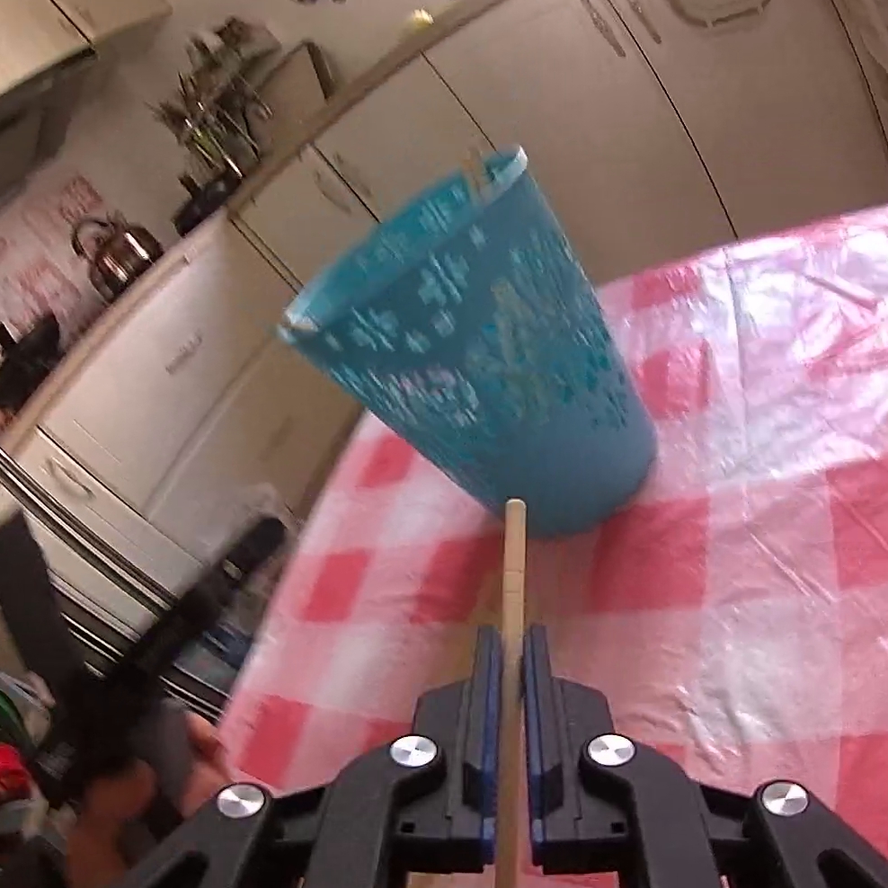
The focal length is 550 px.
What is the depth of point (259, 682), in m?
0.338
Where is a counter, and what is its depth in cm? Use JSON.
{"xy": [386, 84], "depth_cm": 86.7}
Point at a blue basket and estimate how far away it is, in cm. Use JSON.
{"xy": [486, 357], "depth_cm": 19.5}
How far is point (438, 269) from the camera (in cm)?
16.8
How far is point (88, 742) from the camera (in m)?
0.150
